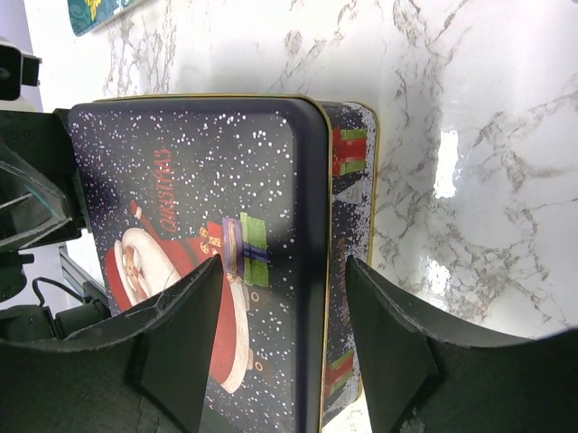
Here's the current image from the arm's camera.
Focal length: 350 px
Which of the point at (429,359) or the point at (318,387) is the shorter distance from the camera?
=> point at (429,359)
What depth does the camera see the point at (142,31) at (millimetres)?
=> 315
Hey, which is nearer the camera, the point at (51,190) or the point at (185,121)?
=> point at (185,121)
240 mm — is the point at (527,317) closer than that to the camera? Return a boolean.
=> True
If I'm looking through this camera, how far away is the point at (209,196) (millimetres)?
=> 149
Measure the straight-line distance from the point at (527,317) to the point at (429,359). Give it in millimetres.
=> 95
